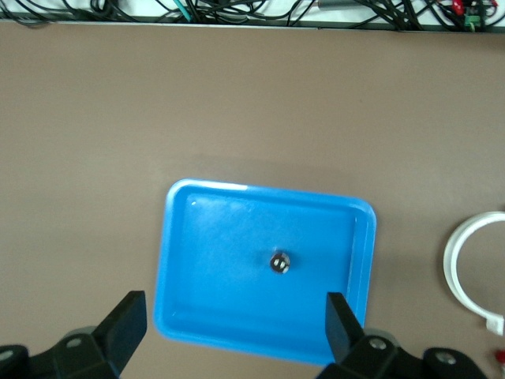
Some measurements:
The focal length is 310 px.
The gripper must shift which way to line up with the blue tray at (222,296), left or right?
left
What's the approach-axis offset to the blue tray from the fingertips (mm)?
341 millimeters
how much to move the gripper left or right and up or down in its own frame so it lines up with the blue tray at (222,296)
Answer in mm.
46 millimeters left, 143 millimeters down
